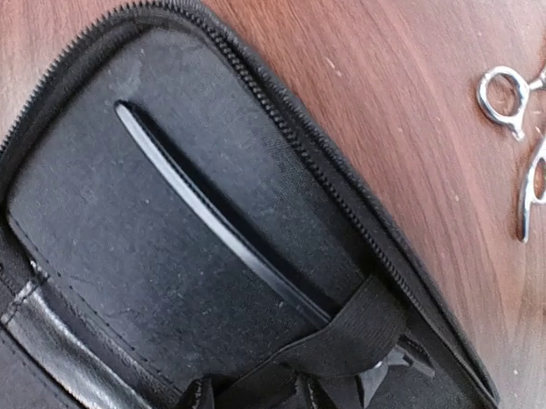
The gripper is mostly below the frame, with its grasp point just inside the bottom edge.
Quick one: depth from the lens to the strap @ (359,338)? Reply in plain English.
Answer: About 0.094 m from the camera.
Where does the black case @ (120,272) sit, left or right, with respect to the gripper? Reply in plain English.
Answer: Should be left.
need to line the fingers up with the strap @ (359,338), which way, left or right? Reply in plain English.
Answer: Hmm, right.
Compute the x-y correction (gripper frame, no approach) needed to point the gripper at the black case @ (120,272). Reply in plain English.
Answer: Shift 0.042 m left and 0.035 m up.
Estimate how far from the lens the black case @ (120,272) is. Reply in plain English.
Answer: It's about 0.094 m away.
